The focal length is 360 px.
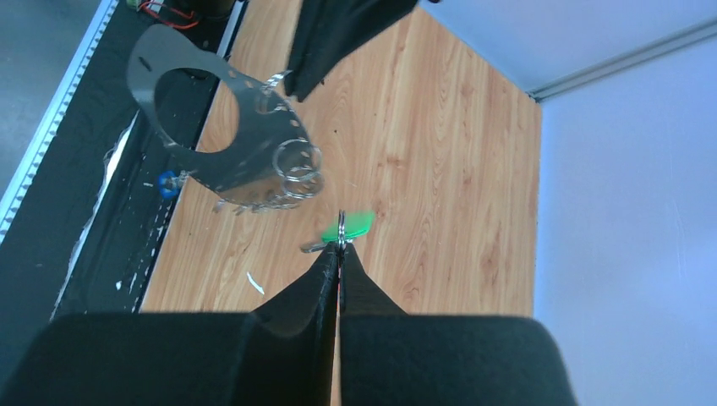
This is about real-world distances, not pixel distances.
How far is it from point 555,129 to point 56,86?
93.4 centimetres

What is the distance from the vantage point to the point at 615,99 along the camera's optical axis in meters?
0.777

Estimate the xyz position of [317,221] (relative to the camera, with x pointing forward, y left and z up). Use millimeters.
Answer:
(494, 51, -27)

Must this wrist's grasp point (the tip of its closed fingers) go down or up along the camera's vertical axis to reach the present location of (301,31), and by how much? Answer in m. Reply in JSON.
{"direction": "up", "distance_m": 0.086}

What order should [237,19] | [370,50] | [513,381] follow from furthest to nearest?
[370,50] → [237,19] → [513,381]

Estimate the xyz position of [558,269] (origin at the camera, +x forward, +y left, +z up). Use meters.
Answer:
(0.760, -0.428, -0.144)

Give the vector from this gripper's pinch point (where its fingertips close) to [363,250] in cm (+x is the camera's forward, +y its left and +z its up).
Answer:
(38.1, -1.9, -5.3)

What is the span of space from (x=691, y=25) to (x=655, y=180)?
0.993ft

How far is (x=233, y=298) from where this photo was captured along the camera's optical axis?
41.7 centimetres

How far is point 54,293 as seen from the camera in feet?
1.068

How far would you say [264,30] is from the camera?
0.487 meters

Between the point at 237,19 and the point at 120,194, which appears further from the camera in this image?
the point at 237,19

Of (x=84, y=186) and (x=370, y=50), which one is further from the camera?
(x=370, y=50)

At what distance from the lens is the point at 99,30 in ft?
1.226

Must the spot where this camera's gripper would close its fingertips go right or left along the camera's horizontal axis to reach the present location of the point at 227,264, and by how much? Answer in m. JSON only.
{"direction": "left", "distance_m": 0.141}

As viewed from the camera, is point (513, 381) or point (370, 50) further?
point (370, 50)

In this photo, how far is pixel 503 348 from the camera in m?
0.031

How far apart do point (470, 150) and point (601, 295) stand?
0.370 m

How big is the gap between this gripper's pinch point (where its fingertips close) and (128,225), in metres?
0.314

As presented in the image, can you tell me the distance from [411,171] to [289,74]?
47.3cm

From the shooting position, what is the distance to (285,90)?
15.6 centimetres

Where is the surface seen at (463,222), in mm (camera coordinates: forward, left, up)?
(667, -199, -40)

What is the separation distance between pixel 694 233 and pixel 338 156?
610mm

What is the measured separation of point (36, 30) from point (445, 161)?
572mm

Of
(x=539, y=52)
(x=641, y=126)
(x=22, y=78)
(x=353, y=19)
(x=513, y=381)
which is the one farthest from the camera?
(x=539, y=52)

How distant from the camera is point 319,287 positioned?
0.308ft

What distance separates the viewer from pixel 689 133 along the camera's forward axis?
2.146 ft
